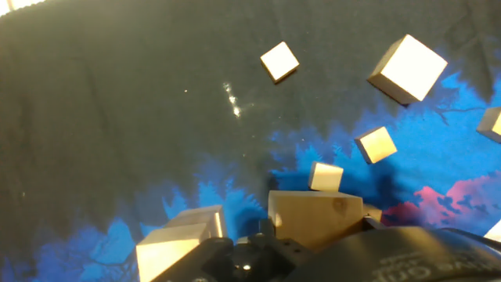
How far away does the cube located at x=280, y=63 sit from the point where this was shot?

38.2 cm or so.

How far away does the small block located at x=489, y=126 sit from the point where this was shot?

39.0 cm or so.

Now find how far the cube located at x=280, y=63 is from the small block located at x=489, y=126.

I'd say 24.0 cm.

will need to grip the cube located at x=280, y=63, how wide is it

3.1 cm, roughly.

